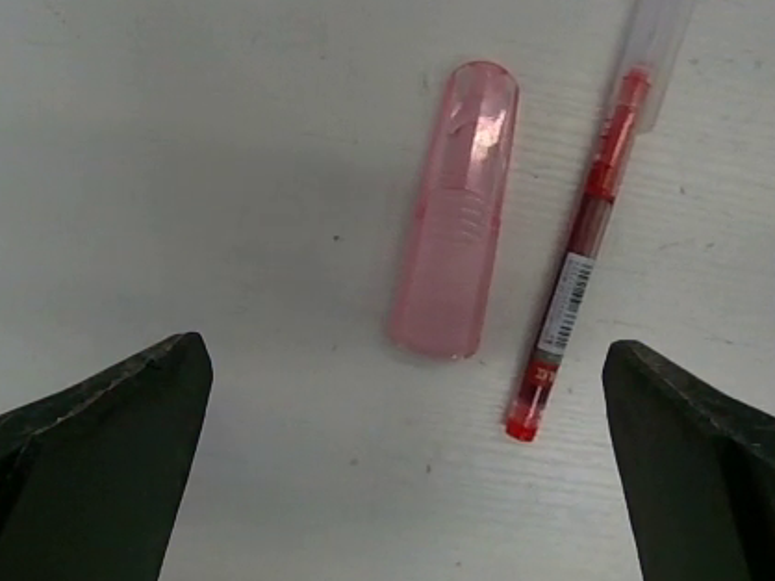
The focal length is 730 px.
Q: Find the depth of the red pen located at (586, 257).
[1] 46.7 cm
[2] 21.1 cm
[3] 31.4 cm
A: 2
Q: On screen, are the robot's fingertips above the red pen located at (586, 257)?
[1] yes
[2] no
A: 2
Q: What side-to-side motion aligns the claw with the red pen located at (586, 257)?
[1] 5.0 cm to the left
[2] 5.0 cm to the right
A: 2
